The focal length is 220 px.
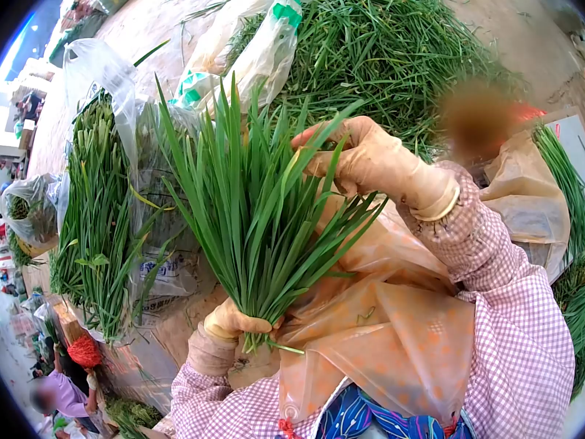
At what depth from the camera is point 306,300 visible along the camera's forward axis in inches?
11.70

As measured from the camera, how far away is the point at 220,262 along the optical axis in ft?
0.810

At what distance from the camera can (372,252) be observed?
35.5 cm

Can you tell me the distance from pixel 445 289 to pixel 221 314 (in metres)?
0.343

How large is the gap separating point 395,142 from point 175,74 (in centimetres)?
107.7

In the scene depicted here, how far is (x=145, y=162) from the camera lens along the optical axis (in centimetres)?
29.6

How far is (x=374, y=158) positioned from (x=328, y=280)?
0.189 m

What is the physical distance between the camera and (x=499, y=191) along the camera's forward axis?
278mm

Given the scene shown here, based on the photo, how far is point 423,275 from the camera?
0.942 ft

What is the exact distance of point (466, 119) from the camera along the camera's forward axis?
524 millimetres

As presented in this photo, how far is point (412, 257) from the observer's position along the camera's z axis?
34.1 centimetres

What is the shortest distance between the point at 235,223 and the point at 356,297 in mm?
175

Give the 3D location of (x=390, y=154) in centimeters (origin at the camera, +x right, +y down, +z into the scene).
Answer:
(8.4, -5.7, 17.5)

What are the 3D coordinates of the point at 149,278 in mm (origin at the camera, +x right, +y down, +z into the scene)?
(-253, 101, 326)

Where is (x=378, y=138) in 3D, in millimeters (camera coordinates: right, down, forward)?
(76, -73, 180)

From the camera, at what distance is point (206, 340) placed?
0.303 meters
